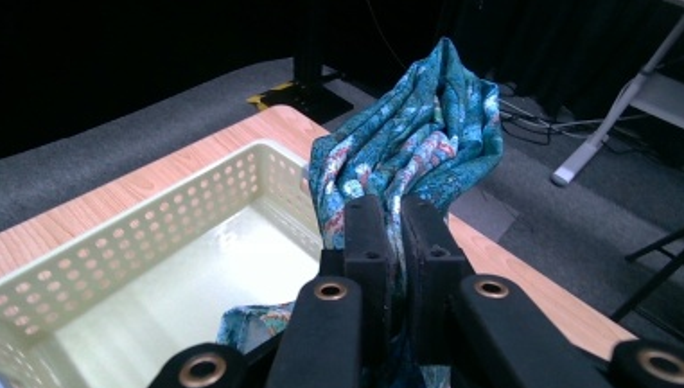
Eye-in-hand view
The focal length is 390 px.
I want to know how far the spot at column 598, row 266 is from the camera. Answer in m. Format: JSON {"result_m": 1.30}
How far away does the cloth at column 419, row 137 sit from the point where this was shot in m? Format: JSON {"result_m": 0.14}
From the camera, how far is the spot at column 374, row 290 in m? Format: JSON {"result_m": 0.08}
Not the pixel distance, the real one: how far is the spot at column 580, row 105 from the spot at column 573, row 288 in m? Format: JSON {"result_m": 1.08}
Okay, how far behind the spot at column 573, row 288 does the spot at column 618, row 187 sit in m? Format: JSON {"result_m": 0.38}
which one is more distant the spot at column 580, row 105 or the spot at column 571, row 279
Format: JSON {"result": "spot at column 580, row 105"}
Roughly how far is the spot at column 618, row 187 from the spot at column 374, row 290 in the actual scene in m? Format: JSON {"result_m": 1.92}
